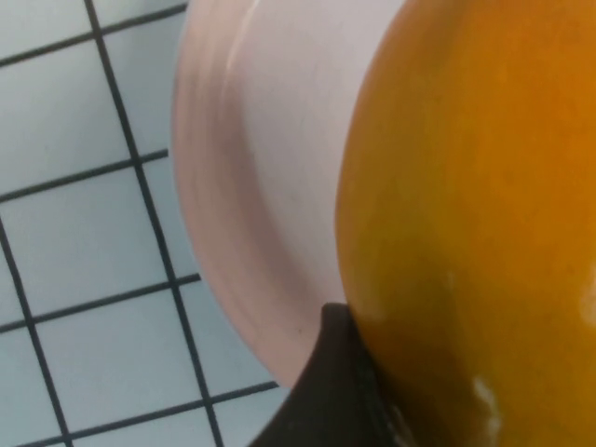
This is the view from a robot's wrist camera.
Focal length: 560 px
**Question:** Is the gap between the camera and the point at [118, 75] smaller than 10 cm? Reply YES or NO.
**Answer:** NO

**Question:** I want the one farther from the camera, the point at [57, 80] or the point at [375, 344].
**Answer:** The point at [57, 80]

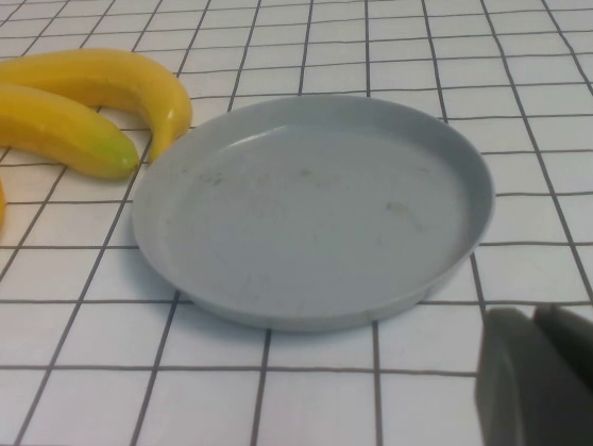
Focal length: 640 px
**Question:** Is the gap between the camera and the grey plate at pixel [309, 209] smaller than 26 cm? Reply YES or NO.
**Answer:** NO

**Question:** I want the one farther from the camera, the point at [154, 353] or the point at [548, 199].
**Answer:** The point at [548, 199]

